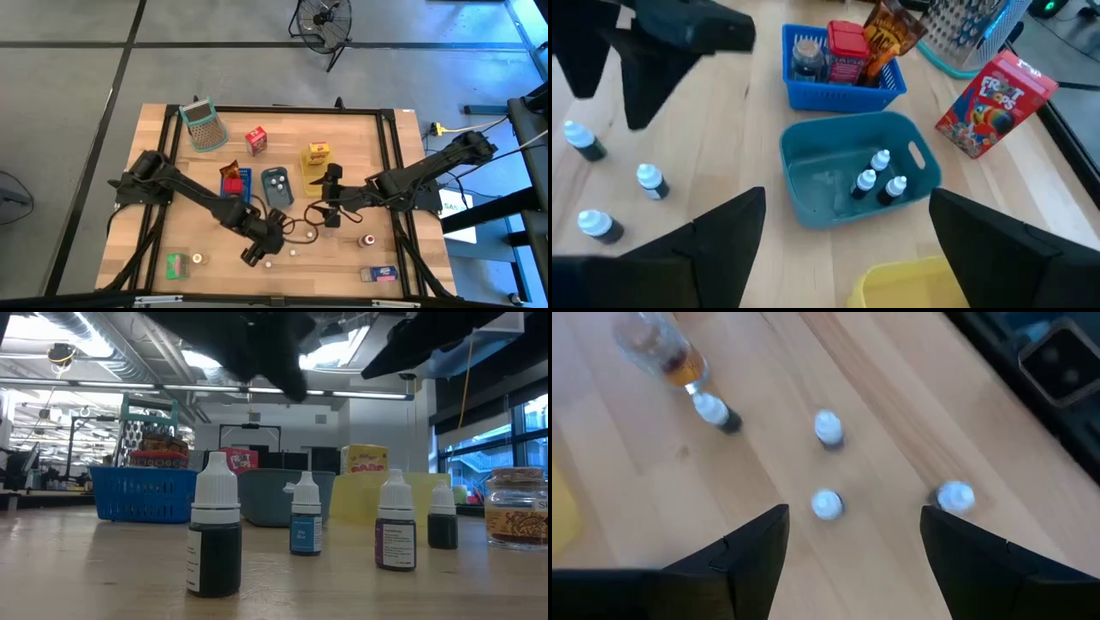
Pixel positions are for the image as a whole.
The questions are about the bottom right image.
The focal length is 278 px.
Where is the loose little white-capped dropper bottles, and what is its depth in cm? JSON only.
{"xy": [826, 504], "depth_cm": 16.4}
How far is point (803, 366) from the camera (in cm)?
23.1
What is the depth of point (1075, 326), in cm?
15.1
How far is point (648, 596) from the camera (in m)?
0.036
